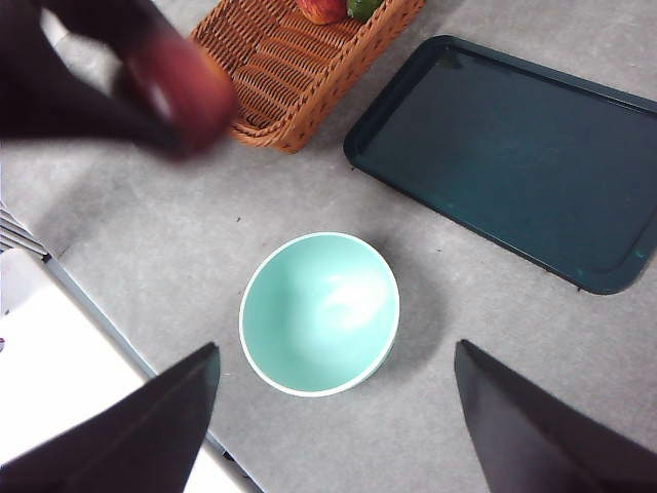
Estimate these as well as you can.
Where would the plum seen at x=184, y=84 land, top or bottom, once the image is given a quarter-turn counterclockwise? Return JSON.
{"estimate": "bottom"}

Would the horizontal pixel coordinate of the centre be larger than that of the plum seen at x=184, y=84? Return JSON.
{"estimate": "yes"}

